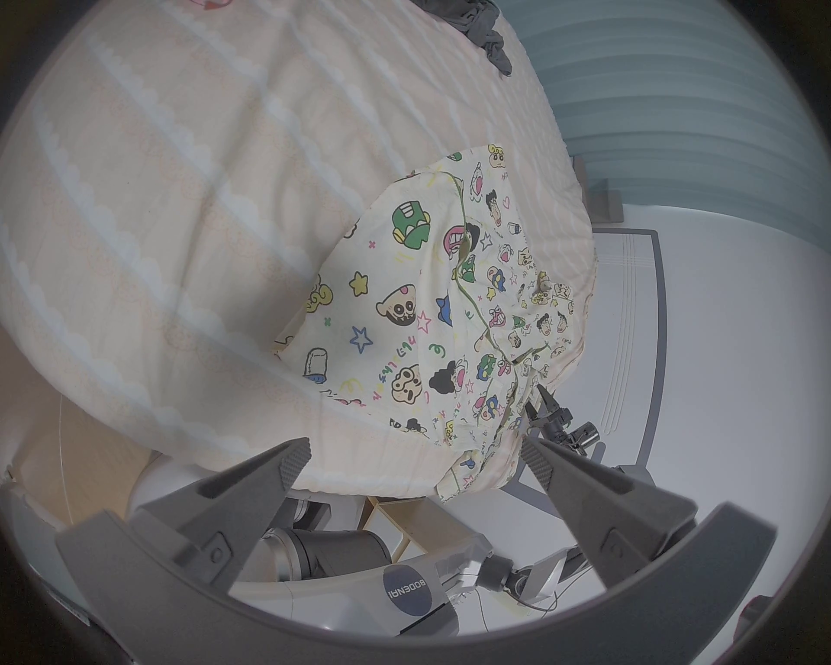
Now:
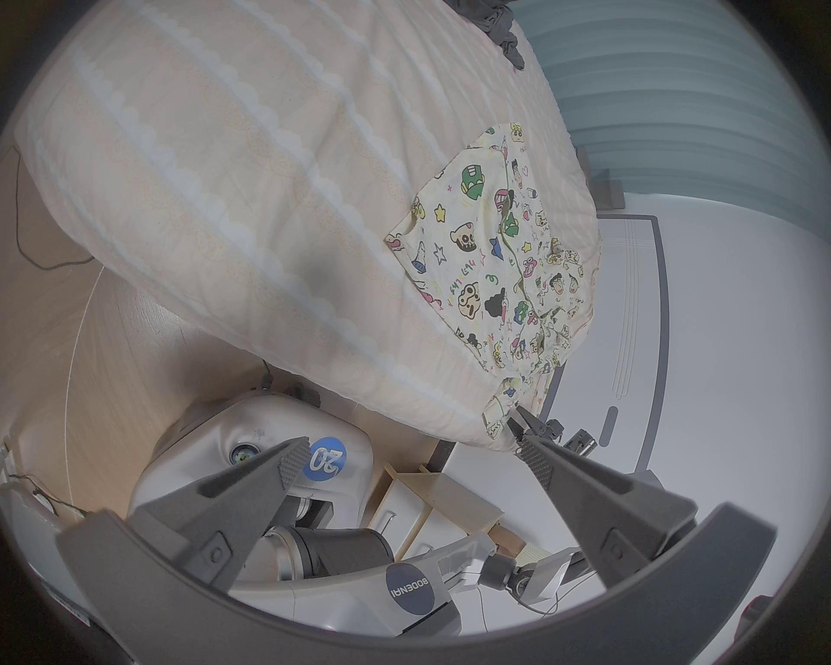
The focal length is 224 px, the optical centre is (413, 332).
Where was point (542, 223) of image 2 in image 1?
[525, 262]
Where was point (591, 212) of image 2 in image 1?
[586, 233]
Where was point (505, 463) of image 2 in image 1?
[485, 497]
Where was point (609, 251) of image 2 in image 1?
[605, 270]
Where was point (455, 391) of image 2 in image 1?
[405, 470]
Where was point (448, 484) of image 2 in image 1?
[430, 510]
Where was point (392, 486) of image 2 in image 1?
[374, 514]
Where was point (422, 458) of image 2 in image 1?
hidden
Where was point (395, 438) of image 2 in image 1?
hidden
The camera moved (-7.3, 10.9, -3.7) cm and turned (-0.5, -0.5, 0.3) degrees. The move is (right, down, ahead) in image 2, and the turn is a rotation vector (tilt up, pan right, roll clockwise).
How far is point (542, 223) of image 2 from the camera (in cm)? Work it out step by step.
Same point in image 1: (525, 262)
Lens distortion: too large to triangulate
Estimated depth: about 46.1 cm
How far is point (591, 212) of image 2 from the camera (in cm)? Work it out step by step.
Same point in image 1: (586, 233)
Lens distortion: too large to triangulate
Estimated depth: about 66.6 cm
